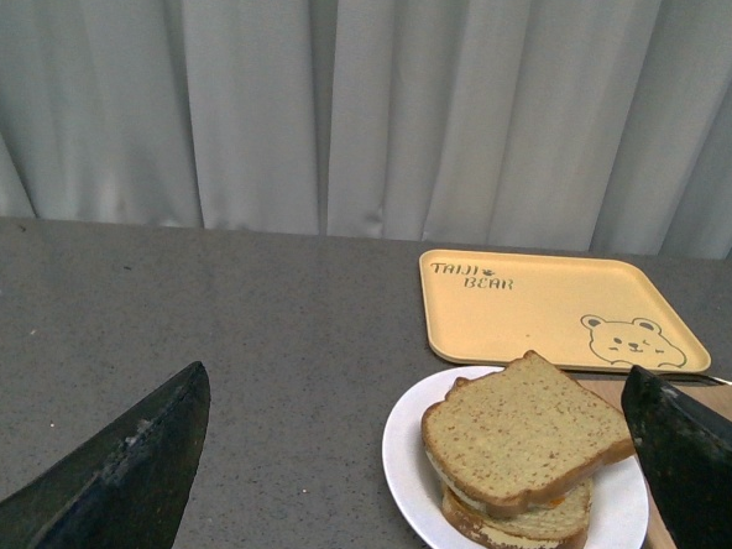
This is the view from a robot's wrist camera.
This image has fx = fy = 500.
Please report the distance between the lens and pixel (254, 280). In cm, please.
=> It's about 63.8 cm away.
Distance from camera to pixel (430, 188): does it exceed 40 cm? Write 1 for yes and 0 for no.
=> 1
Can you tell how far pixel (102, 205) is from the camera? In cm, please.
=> Looks like 75.2 cm.
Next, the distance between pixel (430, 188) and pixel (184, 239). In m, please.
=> 0.365 m
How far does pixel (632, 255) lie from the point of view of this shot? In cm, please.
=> It's roughly 75.2 cm from the lens.
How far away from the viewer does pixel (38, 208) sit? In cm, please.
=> Its depth is about 75.8 cm.
